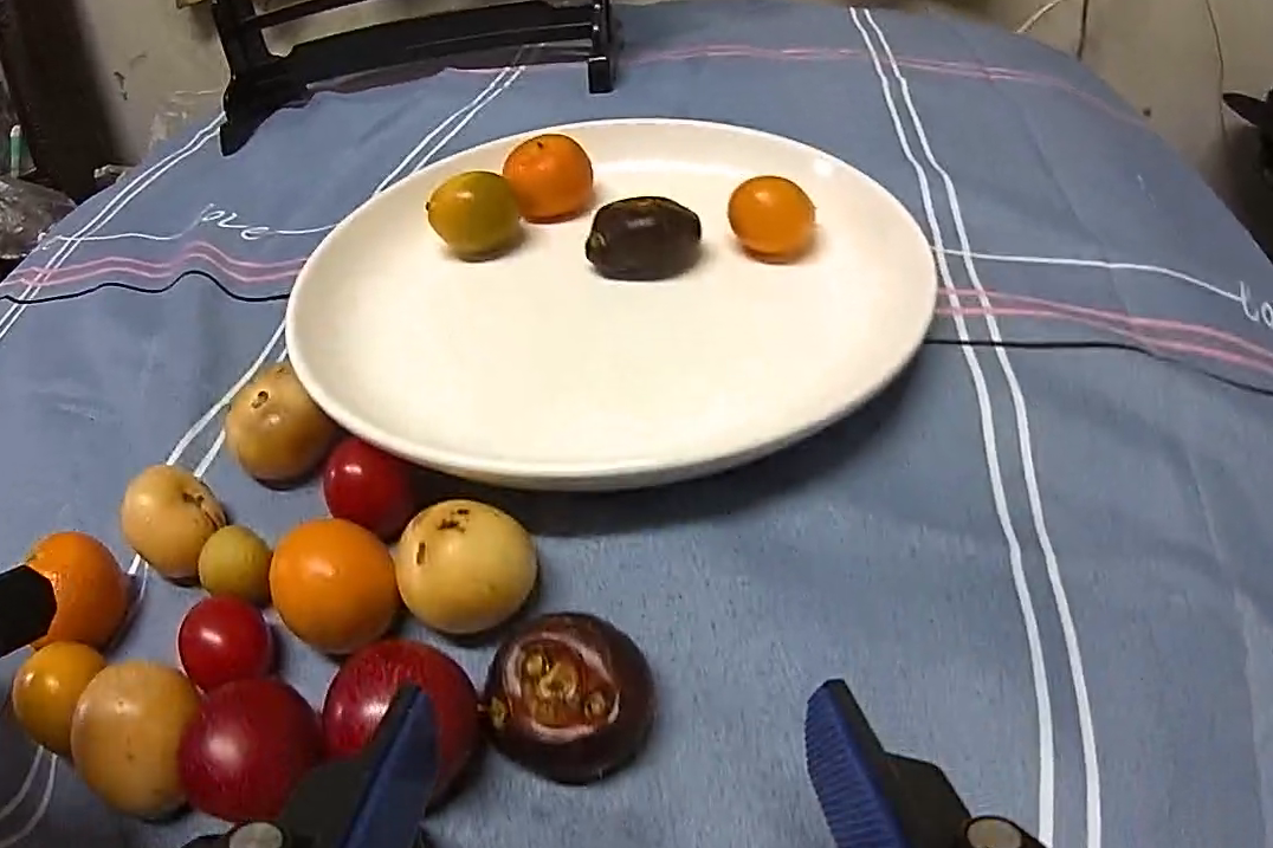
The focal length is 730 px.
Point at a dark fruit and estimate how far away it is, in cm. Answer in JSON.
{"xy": [567, 686], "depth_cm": 16.8}
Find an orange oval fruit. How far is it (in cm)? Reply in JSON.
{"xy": [330, 574], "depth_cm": 18.5}
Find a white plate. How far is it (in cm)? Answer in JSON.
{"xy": [521, 366], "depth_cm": 26.7}
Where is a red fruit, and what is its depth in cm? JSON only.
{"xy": [245, 750], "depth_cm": 14.8}
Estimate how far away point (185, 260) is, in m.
0.357
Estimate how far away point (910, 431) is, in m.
0.233
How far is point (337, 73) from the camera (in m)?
0.536
